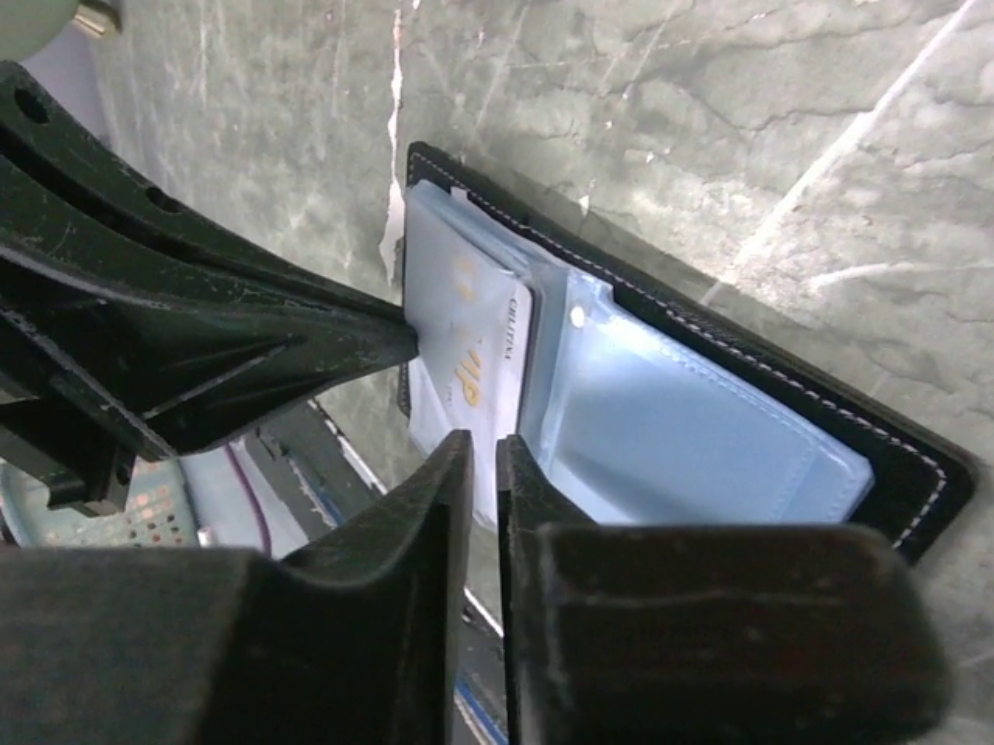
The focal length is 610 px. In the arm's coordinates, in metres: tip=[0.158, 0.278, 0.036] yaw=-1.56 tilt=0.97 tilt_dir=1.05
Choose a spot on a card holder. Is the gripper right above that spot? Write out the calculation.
Card holder: pixel (836, 435)
Spot straight below the gripper: (539, 419)
Gap right in the image ~ 0.067 m
Gap up in the image ~ 0.025 m (as if seen from straight overhead; perspective puts the point's pixel below the landing spot)
Image right, in the arm's axes = (cos(yaw), sin(yaw)) = (cos(-1.56), sin(-1.56)) = (0.011, -1.000)
Image up, in the arm's axes = (-sin(yaw), cos(yaw)) = (1.000, 0.011)
Move = gap right * image right + gap up * image up = 0.067 * (0.011, -1.000) + 0.025 * (1.000, 0.011) = (0.026, -0.067) m
Goal = tip + move = (0.158, 0.278) + (0.026, -0.067) = (0.184, 0.211) m
Length of the move = sqrt(0.026**2 + (-0.067)**2) = 0.072 m
Lined up (within 0.02 m)? 0.072 >= 0.02, so no
